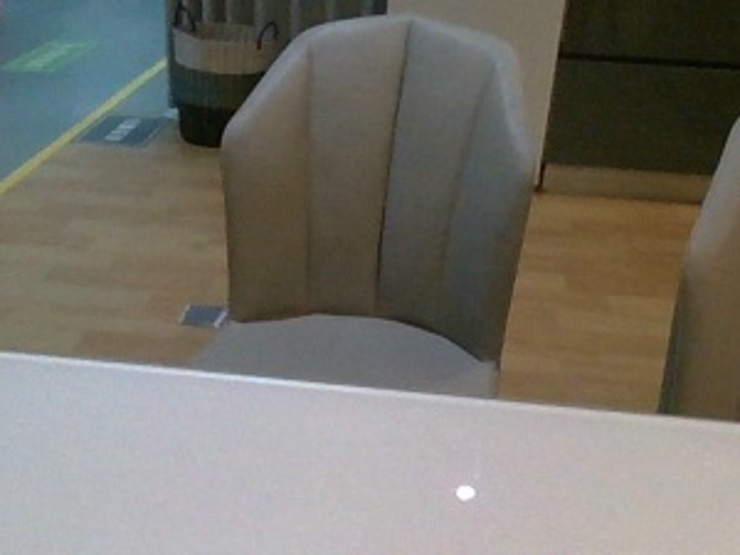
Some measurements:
Input: In this picture, how far from the camera is the spot at <270, 104>? No need to be exact.
Output: 152 centimeters
Input: What depth would a depth sensor at the camera report for the spot at <358, 420>? No need to be exact.
Output: 81 centimeters
Input: If you measured from the camera, would the spot at <314, 534> or the spot at <304, 122> be closer?
Output: the spot at <314, 534>
Input: How far is the spot at <1, 501> from me, looking through this camera? No need to be exact.
Output: 68 centimeters
Input: Looking at this photo, what's the depth of the spot at <455, 57>? No need to be exact.
Output: 151 centimeters
Input: Depth estimate for the spot at <92, 413>, please. No need to be exact.
Output: 80 centimeters
